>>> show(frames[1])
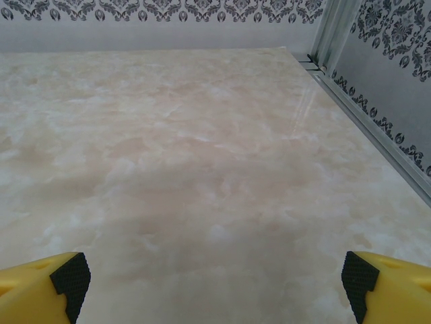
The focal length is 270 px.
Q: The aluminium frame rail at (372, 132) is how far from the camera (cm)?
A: About 33.0 centimeters
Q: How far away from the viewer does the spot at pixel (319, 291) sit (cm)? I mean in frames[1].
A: About 17.3 centimeters
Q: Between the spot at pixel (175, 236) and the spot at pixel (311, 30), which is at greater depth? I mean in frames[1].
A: The spot at pixel (311, 30)
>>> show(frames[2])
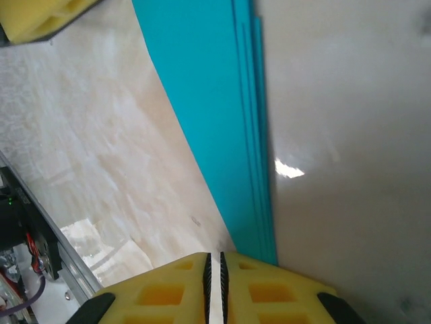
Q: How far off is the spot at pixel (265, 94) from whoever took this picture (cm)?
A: About 6.7 centimeters
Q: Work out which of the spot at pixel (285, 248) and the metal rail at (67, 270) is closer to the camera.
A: The spot at pixel (285, 248)
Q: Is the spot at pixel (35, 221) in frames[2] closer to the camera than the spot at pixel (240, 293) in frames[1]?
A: No
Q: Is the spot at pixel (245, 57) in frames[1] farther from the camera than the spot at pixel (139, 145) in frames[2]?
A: Yes
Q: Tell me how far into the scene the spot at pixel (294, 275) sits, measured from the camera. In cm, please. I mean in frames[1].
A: About 18.0 centimeters
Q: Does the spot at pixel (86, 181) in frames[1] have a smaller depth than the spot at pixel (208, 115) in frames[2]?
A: No
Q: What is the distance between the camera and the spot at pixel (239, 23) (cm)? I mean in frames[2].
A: About 6.4 centimeters
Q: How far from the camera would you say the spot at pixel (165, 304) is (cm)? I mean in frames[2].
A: About 7.1 centimeters
